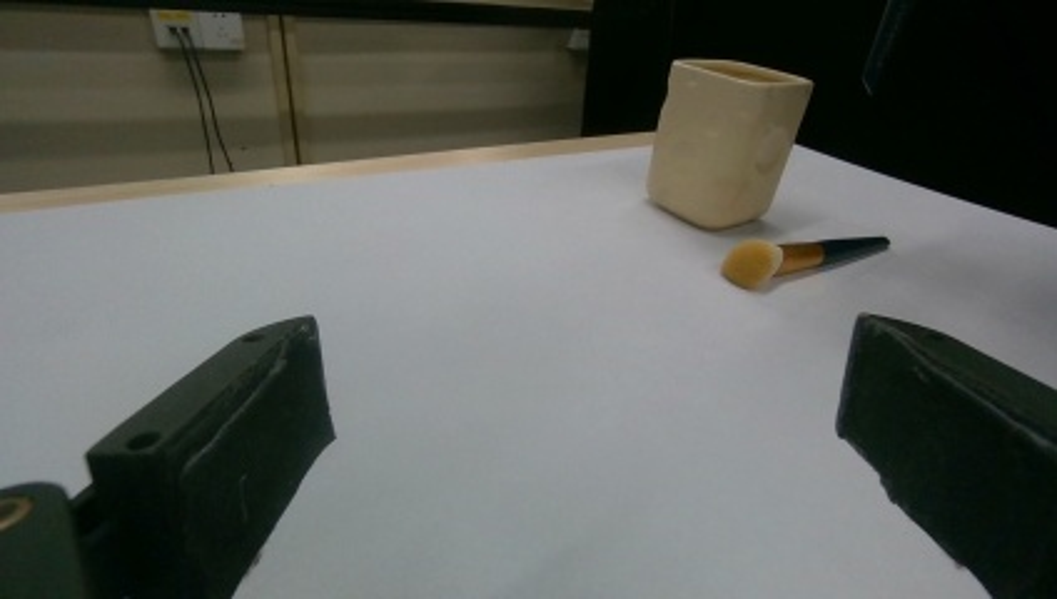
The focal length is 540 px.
Q: For the log: distance between the brush at (759, 260) and the cream ceramic cup at (736, 103) in cm? Answer in a sentence.
A: distance from the brush at (759, 260) to the cream ceramic cup at (736, 103) is roughly 11 cm
Q: Ignore everything else; how wide is the cream ceramic cup at (736, 103) in cm? Answer in a sentence.
A: The physical width of the cream ceramic cup at (736, 103) comes out to 9 cm.
Q: For this image, determine the depth of the brush at (759, 260). Measure in cm. Answer in a sentence.
A: The brush at (759, 260) has a depth from the camera of 34 cm.
